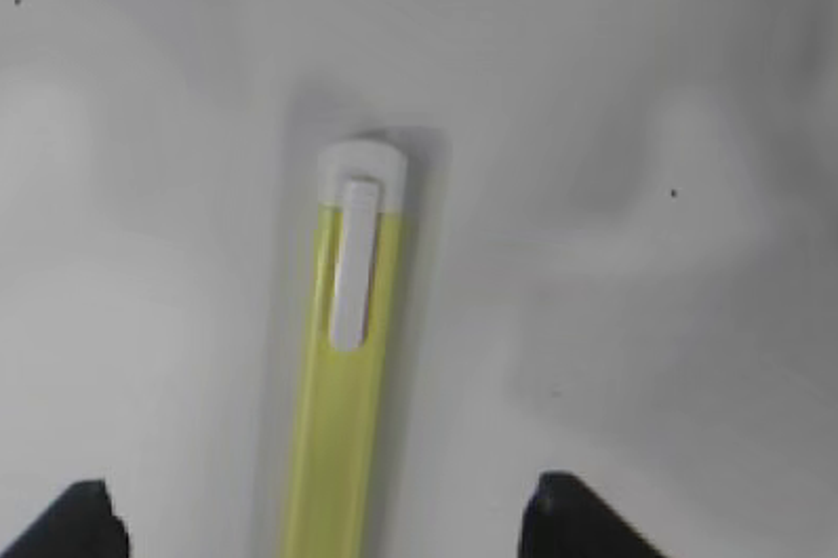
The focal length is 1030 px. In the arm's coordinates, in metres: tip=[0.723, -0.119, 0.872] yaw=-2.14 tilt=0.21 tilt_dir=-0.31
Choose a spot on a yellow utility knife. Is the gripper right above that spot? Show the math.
Yellow utility knife: pixel (337, 500)
Going straight down, the gripper lands at: (325, 357)
Error right in the picture ~ 0.002 m
Error up in the picture ~ -0.026 m
Picture right, in the arm's axes = (cos(yaw), sin(yaw)) = (cos(-2.14), sin(-2.14)) = (-0.539, -0.842)
Picture up, in the arm's axes = (-sin(yaw), cos(yaw)) = (0.842, -0.539)
Move = error right * picture right + error up * picture up = 0.002 * (-0.539, -0.842) + (-0.026) * (0.842, -0.539) = (-0.023, 0.012) m
Goal = tip + move = (0.723, -0.119) + (-0.023, 0.012) = (0.700, -0.107) m
Distance to move = sqrt((-0.023)**2 + 0.012**2) = 0.026 m
Lined up (within 0.02 m)? 0.026 >= 0.02, so no
